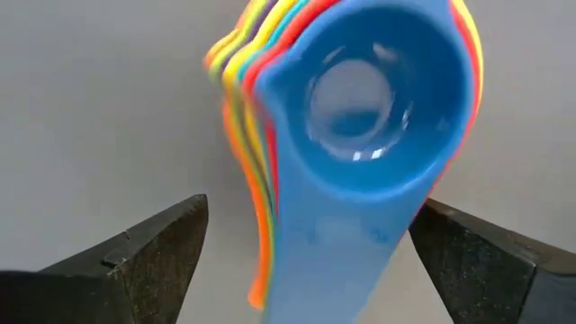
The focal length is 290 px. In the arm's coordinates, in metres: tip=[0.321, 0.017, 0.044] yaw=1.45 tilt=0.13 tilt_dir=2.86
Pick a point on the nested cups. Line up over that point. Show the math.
Nested cups: pixel (360, 136)
Spot straight below the gripper: (314, 212)
Error right in the picture ≈ 0.020 m
Error up in the picture ≈ 0.027 m
Picture right, in the arm's axes = (cos(yaw), sin(yaw)) = (cos(1.45), sin(1.45)) = (0.121, 0.993)
Picture up, in the arm's axes = (-sin(yaw), cos(yaw)) = (-0.993, 0.121)
Move = error right × picture right + error up × picture up = 0.020 × (0.121, 0.993) + 0.027 × (-0.993, 0.121) = (-0.024, 0.023) m
Goal = tip + move = (0.321, 0.017) + (-0.024, 0.023) = (0.297, 0.040) m
Length of the move = √((-0.024)² + 0.023²) = 0.033 m
Lined up before moving (within 0.02 m)? 0.033 ≥ 0.02, so no
